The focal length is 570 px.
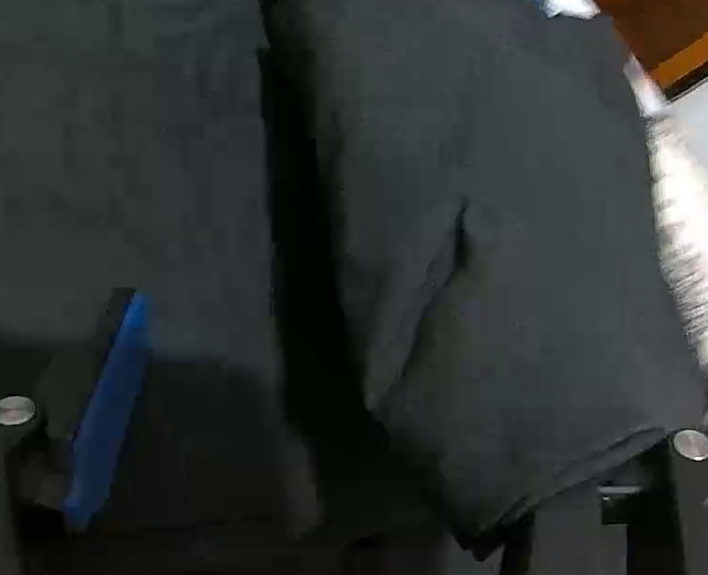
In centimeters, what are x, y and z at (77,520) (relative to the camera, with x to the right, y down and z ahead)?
(-3.6, 3.5, 6.9)

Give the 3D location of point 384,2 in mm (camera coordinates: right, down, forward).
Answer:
(10, -77, 142)

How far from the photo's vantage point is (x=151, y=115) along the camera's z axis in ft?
0.465

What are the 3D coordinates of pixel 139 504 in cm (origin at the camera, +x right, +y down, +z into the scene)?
(-4.5, 5.1, 11.5)

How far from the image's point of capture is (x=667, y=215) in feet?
1.139

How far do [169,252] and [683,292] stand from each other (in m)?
0.332

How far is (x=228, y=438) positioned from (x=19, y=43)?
0.393ft

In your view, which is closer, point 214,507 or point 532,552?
point 532,552

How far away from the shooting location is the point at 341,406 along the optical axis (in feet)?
0.484

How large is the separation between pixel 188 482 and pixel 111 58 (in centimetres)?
11.5

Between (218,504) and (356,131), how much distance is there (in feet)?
0.301

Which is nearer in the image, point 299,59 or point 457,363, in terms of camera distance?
point 457,363

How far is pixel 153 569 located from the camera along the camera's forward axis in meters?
0.110

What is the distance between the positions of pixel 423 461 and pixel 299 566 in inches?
2.17

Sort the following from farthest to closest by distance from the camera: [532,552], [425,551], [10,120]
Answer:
[425,551]
[10,120]
[532,552]

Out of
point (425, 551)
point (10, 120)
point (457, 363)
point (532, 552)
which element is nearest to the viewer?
point (532, 552)

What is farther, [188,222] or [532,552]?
[188,222]

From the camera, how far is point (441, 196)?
0.117 m

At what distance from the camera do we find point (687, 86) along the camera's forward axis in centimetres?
106.7

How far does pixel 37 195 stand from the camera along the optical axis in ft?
0.400

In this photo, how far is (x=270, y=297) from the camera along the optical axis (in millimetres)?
147

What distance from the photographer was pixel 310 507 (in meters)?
0.135

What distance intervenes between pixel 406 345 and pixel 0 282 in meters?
0.091
